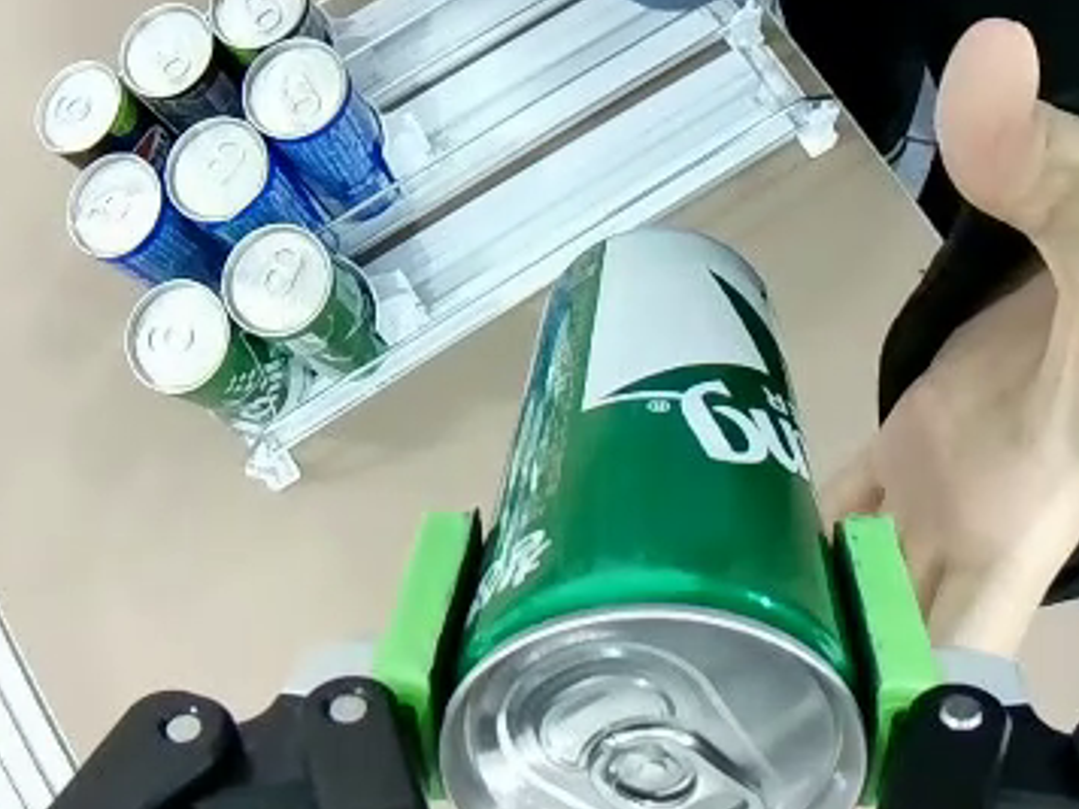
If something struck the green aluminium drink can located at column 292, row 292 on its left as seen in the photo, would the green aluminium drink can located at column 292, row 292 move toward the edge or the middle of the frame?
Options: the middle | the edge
the middle
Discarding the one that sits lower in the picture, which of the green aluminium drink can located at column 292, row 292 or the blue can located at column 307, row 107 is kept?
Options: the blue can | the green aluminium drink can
the blue can
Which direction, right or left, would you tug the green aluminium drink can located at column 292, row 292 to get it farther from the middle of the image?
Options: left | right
left
